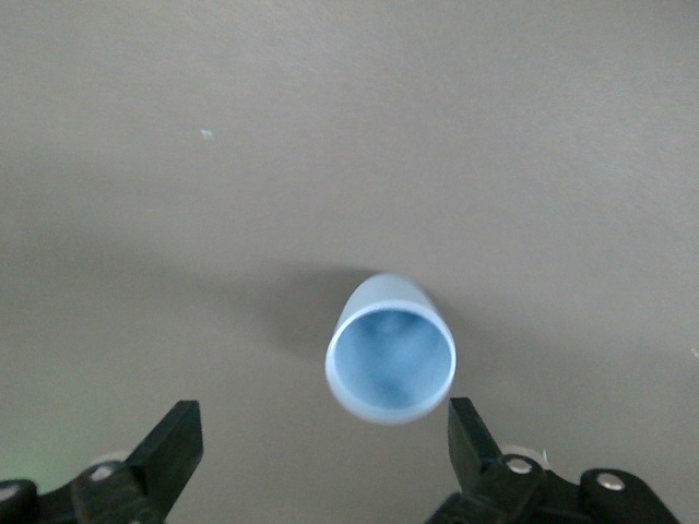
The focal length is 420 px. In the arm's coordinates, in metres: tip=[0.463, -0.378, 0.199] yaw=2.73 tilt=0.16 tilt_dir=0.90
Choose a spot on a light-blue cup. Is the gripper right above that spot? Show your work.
Light-blue cup: pixel (391, 352)
Spot straight below the gripper: (350, 281)
Error right in the image ≈ 0.033 m
Error up in the image ≈ -0.048 m
Image right, in the arm's axes = (cos(yaw), sin(yaw)) = (cos(2.73), sin(2.73)) = (-0.916, 0.400)
Image up, in the arm's axes = (-sin(yaw), cos(yaw)) = (-0.400, -0.916)
Move = error right × image right + error up × image up = 0.033 × (-0.916, 0.400) + (-0.048) × (-0.400, -0.916) = (-0.011, 0.057) m
New position = tip + move = (0.463, -0.378) + (-0.011, 0.057) = (0.452, -0.321) m
Length of the move = √((-0.011)² + 0.057²) = 0.058 m
Lined up (within 0.02 m)? 0.058 ≥ 0.02, so no
